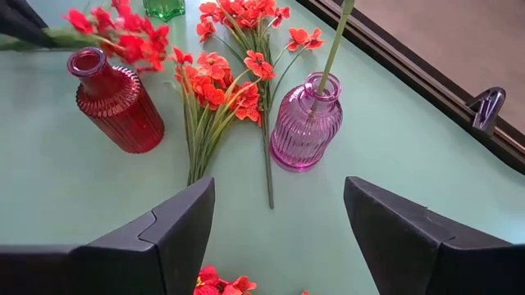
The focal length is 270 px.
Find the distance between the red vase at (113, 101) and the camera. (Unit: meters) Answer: Roughly 0.239 m from the viewpoint.
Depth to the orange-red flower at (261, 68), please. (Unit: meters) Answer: The orange-red flower at (261, 68) sits about 0.325 m away.
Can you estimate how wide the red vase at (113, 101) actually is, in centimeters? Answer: That'd be about 5.9 cm.
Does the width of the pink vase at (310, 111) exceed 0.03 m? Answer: yes
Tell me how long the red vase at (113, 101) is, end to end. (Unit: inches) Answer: Around 4.9 in, longest side.
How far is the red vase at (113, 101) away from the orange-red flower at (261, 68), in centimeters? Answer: 16.8 cm
